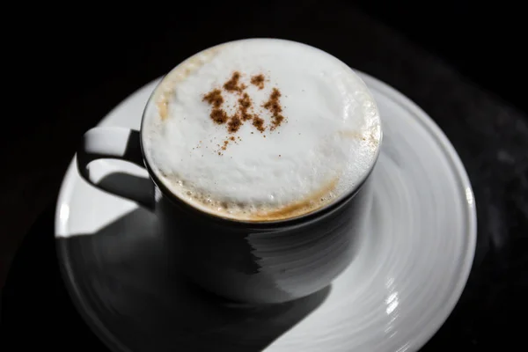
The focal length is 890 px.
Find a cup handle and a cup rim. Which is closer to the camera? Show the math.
Cup handle: pixel (111, 173), depth ≈ 33.9 cm
Cup rim: pixel (250, 222), depth ≈ 29.1 cm
Depths: 29.1 < 33.9
Closer to the camera: cup rim
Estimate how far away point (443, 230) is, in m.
0.349
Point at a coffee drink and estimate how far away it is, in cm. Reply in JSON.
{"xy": [261, 130], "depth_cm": 31.5}
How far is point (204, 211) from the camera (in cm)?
29.5
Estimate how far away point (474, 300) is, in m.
0.391
